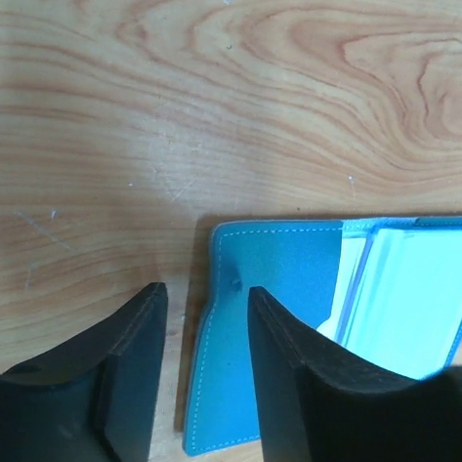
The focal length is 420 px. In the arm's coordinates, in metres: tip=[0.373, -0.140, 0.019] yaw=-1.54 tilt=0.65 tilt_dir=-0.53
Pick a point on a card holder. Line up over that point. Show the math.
Card holder: pixel (304, 258)
Where the gripper would land: (191, 281)
Offset right in the picture ~ 0.044 m
Offset up in the picture ~ 0.007 m
Picture right, in the arm's axes = (cos(yaw), sin(yaw)) = (cos(-1.54), sin(-1.54)) = (0.031, -1.000)
Picture up, in the arm's axes = (-sin(yaw), cos(yaw)) = (1.000, 0.031)
Move = offset right * picture right + offset up * picture up = 0.044 * (0.031, -1.000) + 0.007 * (1.000, 0.031) = (0.008, -0.044) m
New position = tip + move = (0.373, -0.140) + (0.008, -0.044) = (0.381, -0.184) m
Distance to move = sqrt(0.008**2 + (-0.044)**2) = 0.045 m
Lined up before moving (within 0.02 m)? 0.045 >= 0.02, so no
